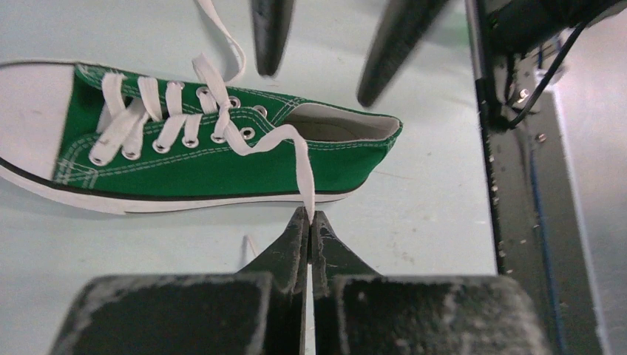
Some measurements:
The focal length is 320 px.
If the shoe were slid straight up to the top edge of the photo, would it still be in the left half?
yes
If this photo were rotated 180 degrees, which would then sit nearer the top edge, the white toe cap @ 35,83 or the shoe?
the shoe
